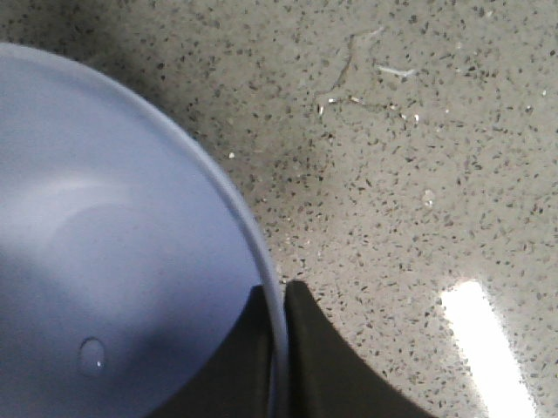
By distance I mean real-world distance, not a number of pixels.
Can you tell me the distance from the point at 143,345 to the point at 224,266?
0.137 ft

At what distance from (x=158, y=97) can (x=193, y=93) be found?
0.015 metres

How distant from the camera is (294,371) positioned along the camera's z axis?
3.42 inches

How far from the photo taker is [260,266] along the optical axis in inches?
4.28

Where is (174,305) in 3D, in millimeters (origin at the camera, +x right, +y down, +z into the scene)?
(-35, 35, 141)

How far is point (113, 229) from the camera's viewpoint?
0.469ft

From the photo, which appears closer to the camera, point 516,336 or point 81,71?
point 81,71

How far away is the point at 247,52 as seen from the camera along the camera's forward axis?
0.183 meters

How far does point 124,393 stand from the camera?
0.469 feet

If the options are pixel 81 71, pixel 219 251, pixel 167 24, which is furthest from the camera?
pixel 167 24

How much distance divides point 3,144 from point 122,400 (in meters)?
0.089

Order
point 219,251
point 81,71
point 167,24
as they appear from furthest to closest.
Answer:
point 167,24 > point 219,251 > point 81,71

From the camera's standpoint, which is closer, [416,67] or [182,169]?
[182,169]

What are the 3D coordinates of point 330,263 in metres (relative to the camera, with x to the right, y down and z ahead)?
(0.021, 0.028, 0.188)

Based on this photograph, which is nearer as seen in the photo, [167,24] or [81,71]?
[81,71]

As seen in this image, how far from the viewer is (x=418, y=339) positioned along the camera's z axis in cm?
19.0

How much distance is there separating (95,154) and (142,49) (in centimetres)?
7.2

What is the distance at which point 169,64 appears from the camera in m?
0.183

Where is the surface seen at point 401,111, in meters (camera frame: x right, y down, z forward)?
(0.051, -0.038, 0.184)

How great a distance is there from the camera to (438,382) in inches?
7.52

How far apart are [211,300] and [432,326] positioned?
10.6cm

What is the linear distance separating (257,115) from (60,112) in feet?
0.272

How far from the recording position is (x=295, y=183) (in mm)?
186
